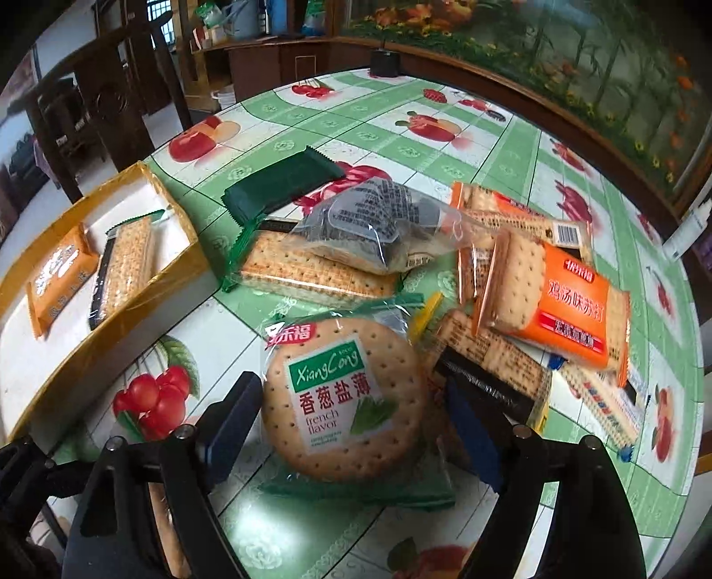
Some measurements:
nearer the camera, the point at (373, 211) or the point at (488, 254): the point at (373, 211)
true distance the point at (488, 254) to the point at (144, 328): 20 centimetres
the point at (454, 204) / the point at (504, 349) distance: 12 centimetres
farther object (the point at (327, 251) | the point at (454, 204)): the point at (454, 204)
the point at (504, 349) depth: 12 centimetres
the point at (557, 400) depth estimate: 13 centimetres
the point at (144, 328) depth value: 12 centimetres
